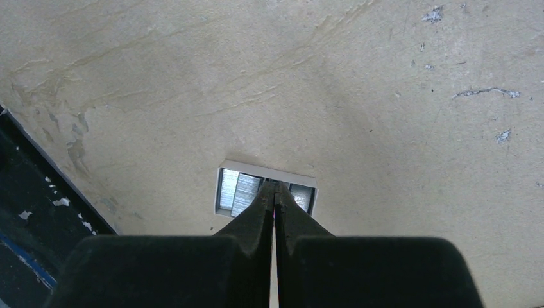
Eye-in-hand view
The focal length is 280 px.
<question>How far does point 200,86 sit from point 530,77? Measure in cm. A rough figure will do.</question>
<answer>Approximately 16 centimeters.</answer>
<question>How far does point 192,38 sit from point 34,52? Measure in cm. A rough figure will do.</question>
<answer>Approximately 9 centimeters.</answer>
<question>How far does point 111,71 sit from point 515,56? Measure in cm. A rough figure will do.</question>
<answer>Approximately 20 centimeters.</answer>
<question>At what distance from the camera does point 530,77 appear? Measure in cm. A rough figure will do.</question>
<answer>Roughly 13 centimeters.</answer>
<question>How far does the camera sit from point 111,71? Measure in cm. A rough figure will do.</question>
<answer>The depth is 15 centimeters.</answer>
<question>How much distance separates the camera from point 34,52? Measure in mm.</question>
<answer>That's 154 millimeters.</answer>
